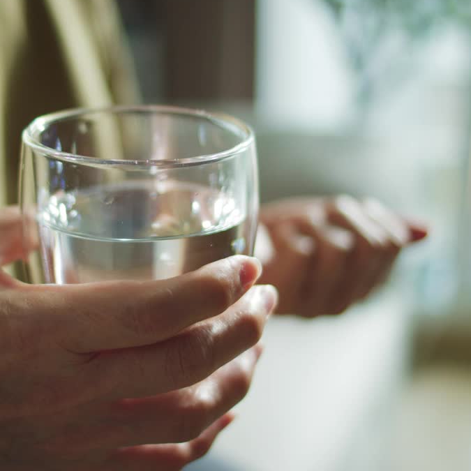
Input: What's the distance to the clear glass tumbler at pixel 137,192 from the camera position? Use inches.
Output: 13.3
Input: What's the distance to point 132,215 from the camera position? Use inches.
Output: 13.2
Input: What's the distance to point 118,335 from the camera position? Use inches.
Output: 11.5
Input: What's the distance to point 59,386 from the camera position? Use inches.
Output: 11.9
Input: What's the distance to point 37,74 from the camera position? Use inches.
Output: 19.8
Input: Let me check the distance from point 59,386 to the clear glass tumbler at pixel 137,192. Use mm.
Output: 76
